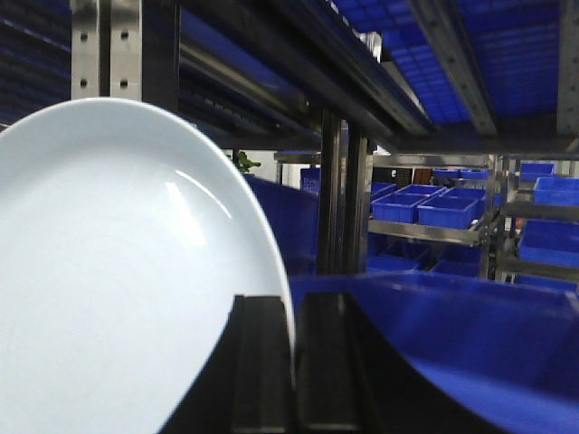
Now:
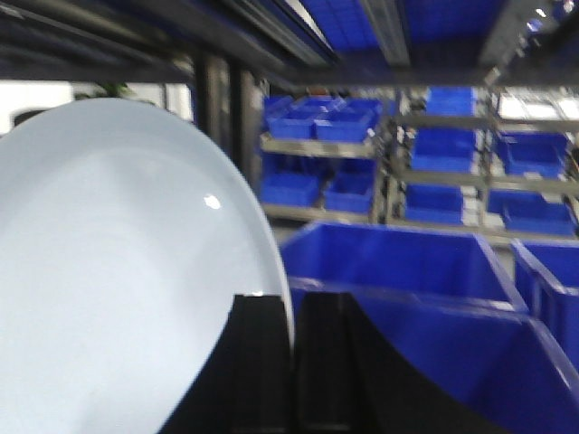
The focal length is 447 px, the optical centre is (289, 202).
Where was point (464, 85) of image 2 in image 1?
[547, 151]
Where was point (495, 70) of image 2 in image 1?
[576, 140]
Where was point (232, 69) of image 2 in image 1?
[352, 135]
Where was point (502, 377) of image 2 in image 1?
[559, 359]
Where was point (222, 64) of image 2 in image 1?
[344, 133]
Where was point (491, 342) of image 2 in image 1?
[550, 330]
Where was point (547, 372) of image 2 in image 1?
out of view
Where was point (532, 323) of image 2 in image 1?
out of view
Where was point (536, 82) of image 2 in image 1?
out of view
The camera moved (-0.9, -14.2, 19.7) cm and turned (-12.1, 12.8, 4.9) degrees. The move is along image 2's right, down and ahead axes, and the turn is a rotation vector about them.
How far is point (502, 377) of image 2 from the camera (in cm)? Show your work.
Same point in image 1: (559, 359)
Lens distortion: small
Corrected for the turn = (559, 359) rotated by (12.1, -12.8, -4.9) degrees = (436, 233)
Parallax in y = 233 − 377 = -144 px
Pixels from centre = 233 − 202 = 31 px
Depth = (focal length × move down − pixels from centre × move ahead) / parallax = (447 × (-14.2) − 31 × 19.7) / (-144) = (-6347.4 − 610.7) / (-144) = -6958.1 / (-144) = 48.3 cm
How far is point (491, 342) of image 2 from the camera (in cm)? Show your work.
Same point in image 1: (550, 330)
Lens distortion: small
Corrected for the turn = (550, 330) rotated by (12.1, -12.8, -4.9) degrees = (429, 209)
Parallax in y = 209 − 342 = -133 px
Pixels from centre = 209 − 202 = 7 px
Depth = (focal length × move down − pixels from centre × move ahead) / parallax = (447 × (-14.2) − 7 × 19.7) / (-133) = (-6347.4 − 137.9) / (-133) = -6485.3 / (-133) = 48.8 cm
